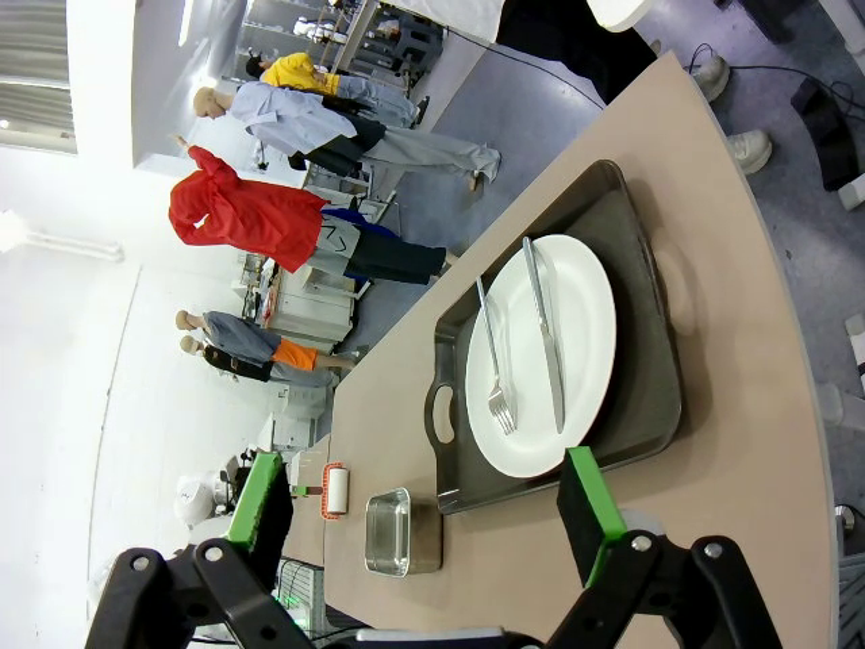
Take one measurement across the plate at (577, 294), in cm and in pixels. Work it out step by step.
Actual span ≈ 25.3 cm
Edge pixels: (519, 476), (562, 235)
Span in pixels = √((562 - 519)² + (476 - 235)²) = 245 px
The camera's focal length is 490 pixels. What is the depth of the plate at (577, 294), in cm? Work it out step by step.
Depth = focal length × actual span / span in pixels = 490 × 25.3 / 245 = 50.6 cm
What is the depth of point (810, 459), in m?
0.24
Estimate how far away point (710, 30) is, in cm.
125.3
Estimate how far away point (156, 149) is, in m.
4.10
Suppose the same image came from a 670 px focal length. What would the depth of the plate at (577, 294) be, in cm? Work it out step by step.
Depth = focal length × actual span / span in pixels = 670 × 25.3 / 245 = 69.2 cm
